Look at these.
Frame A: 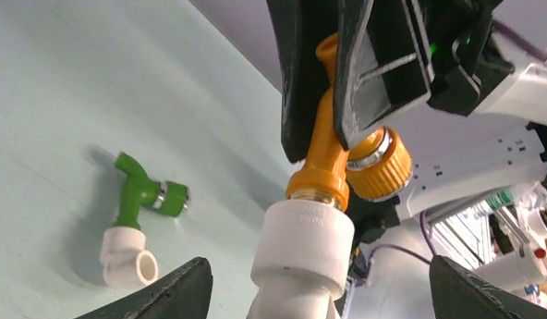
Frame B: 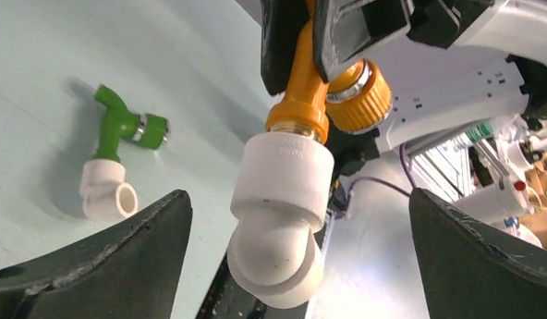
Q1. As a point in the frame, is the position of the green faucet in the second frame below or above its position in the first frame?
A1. above

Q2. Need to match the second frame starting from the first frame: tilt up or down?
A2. down

